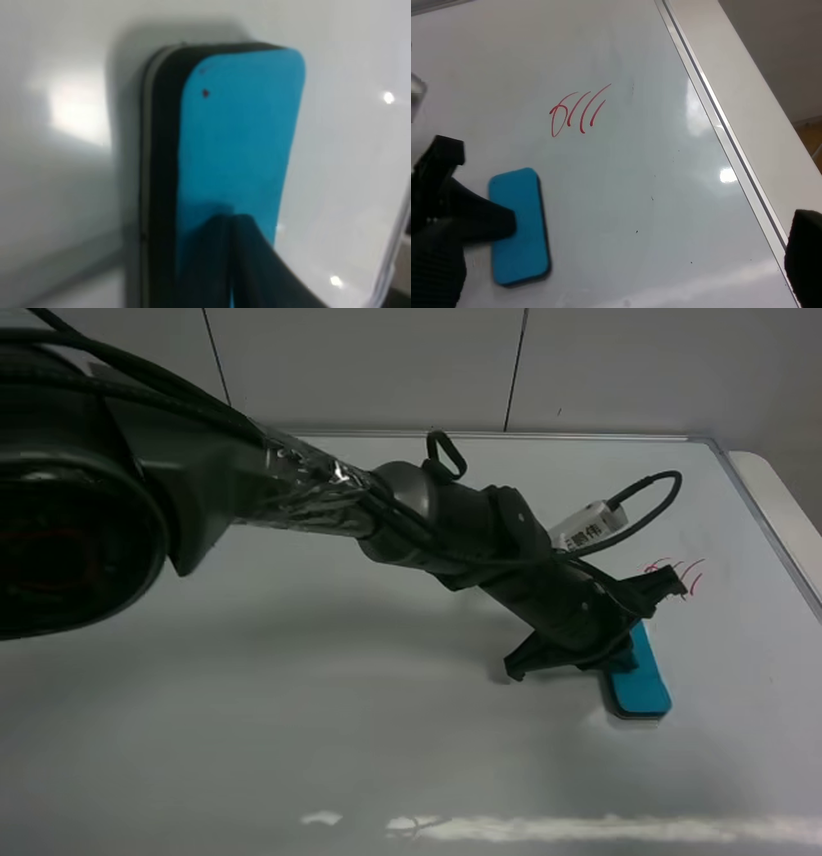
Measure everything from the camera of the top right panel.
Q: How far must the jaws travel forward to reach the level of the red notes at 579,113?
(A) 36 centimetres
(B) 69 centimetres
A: A
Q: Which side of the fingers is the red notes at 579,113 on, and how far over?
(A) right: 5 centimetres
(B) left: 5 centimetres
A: B
